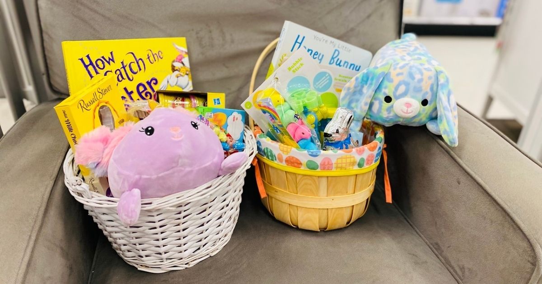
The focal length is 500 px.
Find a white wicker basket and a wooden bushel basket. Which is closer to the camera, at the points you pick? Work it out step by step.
White wicker basket: pixel (168, 218), depth ≈ 78.7 cm
Wooden bushel basket: pixel (317, 186), depth ≈ 89.2 cm
Depths: 78.7 < 89.2
Answer: white wicker basket
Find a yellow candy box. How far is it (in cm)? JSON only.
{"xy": [91, 117], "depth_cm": 84.6}
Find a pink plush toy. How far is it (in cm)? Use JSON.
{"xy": [155, 158], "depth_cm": 76.0}
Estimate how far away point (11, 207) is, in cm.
75.6
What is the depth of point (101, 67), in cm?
93.5
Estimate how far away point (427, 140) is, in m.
0.922
